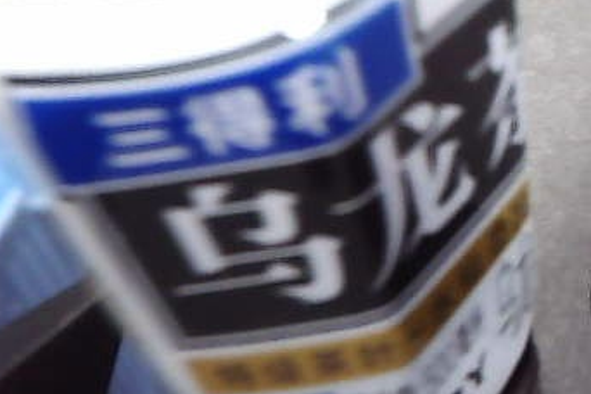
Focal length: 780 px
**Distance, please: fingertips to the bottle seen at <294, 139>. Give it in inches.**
2.9in.

